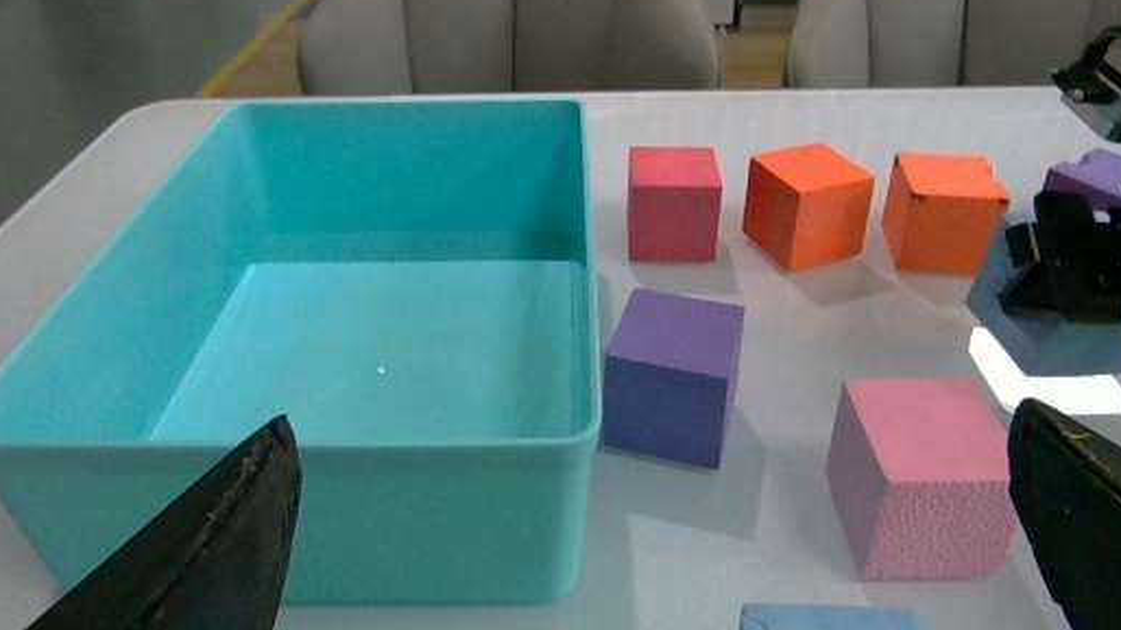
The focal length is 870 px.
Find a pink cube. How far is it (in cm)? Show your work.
Location: (917, 452)
Edges: (918, 380), (923, 579)
Size in the image = √((923 − 918)² + (579 − 380)²) = 199 px
Real size ≈ 8.1 cm
Depth = focal length × real size / size in the image = 870 × 8.1 / 199 = 35.4 cm
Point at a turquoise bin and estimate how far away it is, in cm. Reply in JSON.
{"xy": [365, 269], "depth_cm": 57.9}
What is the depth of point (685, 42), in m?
0.93
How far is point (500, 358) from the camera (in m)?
0.50
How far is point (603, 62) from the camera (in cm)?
100.9
